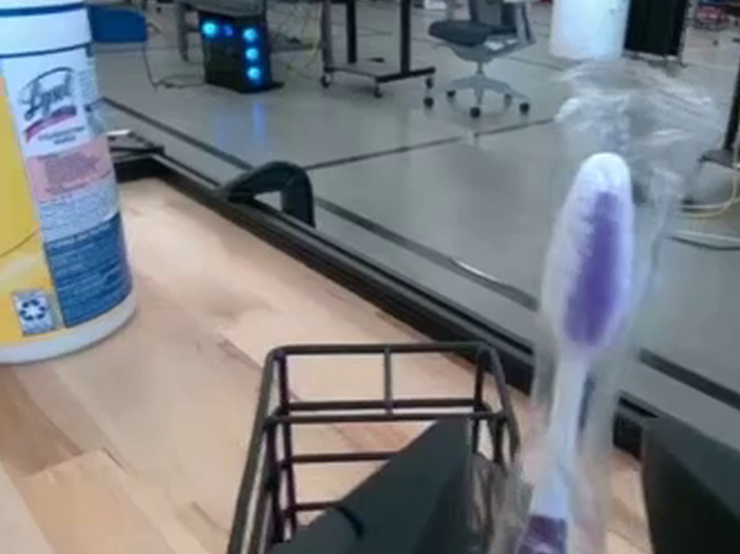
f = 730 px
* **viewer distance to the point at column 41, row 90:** 39 cm
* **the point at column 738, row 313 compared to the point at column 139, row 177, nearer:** the point at column 139, row 177
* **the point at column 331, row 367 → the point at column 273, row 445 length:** 20 cm
